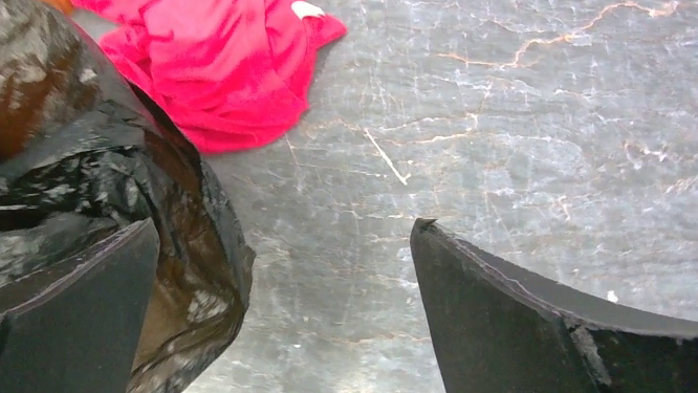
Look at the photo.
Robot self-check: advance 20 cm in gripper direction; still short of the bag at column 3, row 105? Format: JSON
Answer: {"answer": false}
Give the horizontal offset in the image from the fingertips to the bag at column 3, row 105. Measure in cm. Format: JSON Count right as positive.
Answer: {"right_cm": -14.4}
